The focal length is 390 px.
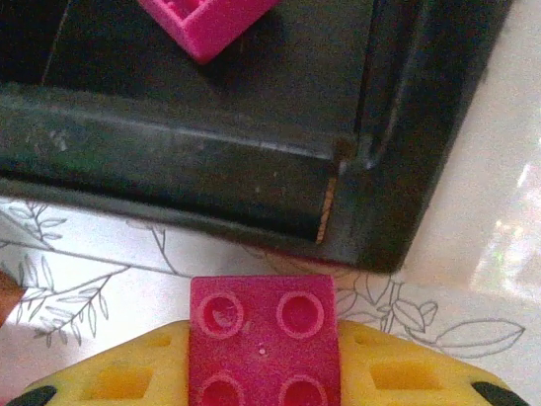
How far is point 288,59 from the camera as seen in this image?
0.362ft

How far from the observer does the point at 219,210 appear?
0.074 m

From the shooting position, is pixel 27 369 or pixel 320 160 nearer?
pixel 320 160

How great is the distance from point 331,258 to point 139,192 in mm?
39

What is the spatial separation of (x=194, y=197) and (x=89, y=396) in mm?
37

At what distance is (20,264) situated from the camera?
111 mm

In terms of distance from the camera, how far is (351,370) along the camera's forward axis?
0.068 m

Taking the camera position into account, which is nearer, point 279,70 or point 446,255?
point 446,255

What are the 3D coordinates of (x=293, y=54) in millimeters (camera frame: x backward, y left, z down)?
(-110, -7, -43)

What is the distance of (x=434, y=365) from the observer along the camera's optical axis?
0.070m

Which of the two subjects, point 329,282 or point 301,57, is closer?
point 329,282

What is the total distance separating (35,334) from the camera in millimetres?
107

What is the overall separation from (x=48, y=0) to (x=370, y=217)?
0.385ft

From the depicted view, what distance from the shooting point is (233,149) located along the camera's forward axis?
6.5cm

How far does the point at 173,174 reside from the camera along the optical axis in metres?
0.071

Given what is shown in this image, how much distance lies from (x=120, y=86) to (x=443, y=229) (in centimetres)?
9.8

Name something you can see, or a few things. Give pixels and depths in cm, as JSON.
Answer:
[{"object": "magenta brick", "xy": [265, 344], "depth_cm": 7.9}]

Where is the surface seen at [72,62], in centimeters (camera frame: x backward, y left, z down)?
(-11.7, 6.2, -4.4)
